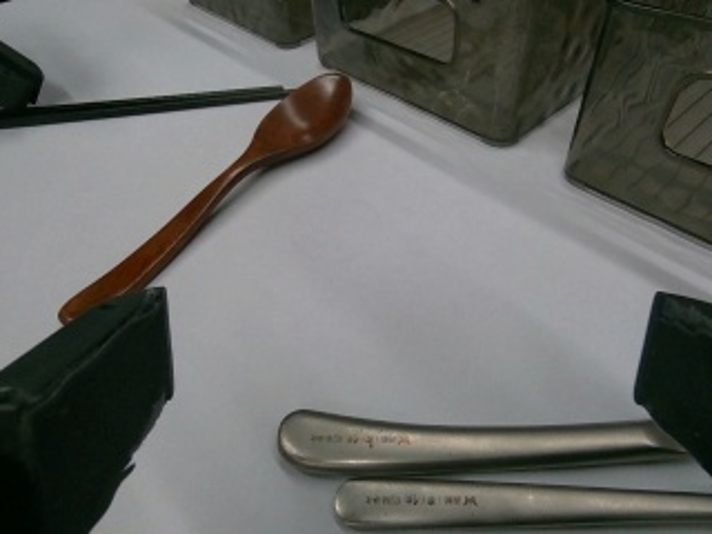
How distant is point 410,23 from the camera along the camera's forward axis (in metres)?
0.344

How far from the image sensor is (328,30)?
0.941 ft

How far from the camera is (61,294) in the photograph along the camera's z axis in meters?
0.201

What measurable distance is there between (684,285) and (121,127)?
29.6cm

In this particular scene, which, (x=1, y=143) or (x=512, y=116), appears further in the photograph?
(x=1, y=143)

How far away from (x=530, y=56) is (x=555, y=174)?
5.3 cm

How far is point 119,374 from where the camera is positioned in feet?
0.223

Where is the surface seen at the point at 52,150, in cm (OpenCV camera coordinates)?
(-17.5, -6.7, 27.5)

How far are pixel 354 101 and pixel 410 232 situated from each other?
11.2 cm

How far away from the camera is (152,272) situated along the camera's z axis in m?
0.201

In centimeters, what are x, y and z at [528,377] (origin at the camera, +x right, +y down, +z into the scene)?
(5.7, 3.6, 16.0)

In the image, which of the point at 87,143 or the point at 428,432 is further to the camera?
the point at 87,143

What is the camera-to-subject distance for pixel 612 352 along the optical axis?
0.163 metres

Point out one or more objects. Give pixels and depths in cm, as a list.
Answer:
- wooden spoon (250, 156): 23.7 cm
- chopsticks (105, 107): 29.7 cm

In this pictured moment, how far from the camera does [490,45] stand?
0.214m

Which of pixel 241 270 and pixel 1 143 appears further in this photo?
pixel 1 143

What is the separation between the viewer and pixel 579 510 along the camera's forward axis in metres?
0.130

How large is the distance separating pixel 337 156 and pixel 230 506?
16.8cm
